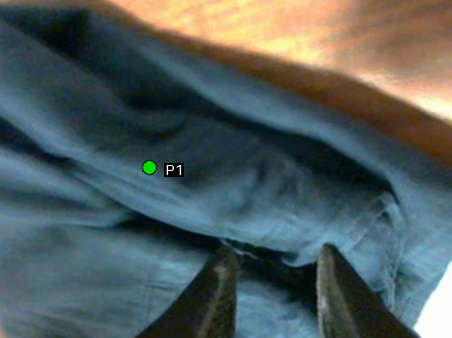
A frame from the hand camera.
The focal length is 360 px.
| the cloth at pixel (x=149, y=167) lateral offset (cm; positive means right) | -6 |
